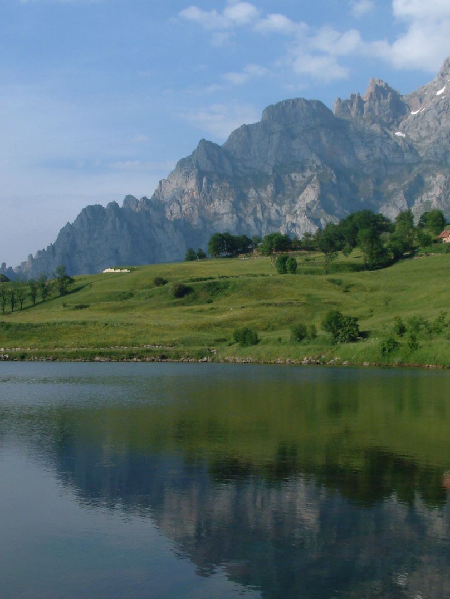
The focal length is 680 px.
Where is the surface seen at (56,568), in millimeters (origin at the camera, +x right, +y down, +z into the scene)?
(-3424, 5488, 13940)

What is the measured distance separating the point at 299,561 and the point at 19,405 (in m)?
31.8

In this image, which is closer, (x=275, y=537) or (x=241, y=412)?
(x=275, y=537)

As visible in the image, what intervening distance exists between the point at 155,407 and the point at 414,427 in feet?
52.0

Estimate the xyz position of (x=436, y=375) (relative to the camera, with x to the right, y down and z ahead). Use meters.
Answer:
(19.37, 7.02, 62.33)

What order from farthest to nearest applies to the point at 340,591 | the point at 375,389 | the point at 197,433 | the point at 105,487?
the point at 375,389 > the point at 197,433 > the point at 105,487 > the point at 340,591

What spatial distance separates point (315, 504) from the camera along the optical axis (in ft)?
60.8

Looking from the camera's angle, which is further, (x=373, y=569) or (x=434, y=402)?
(x=434, y=402)

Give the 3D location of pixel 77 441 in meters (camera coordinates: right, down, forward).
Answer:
(-6.24, 6.04, 28.94)

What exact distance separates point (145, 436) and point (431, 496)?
14.2 metres

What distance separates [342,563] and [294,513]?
3.60m

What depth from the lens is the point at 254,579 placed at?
13262 millimetres

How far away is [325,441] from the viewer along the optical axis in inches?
1124

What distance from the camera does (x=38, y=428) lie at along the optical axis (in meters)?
32.8

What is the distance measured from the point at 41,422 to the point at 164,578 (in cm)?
2309

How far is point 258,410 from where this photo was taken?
3868 cm

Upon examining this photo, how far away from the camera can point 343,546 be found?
15.1m

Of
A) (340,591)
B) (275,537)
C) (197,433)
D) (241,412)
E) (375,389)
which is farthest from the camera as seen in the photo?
(375,389)

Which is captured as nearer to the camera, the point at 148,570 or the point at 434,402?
the point at 148,570

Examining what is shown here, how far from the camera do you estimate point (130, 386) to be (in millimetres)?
55495

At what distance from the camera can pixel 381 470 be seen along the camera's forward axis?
2265 centimetres

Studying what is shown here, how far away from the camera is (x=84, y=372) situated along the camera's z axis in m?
73.6

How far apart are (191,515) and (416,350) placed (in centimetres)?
6367
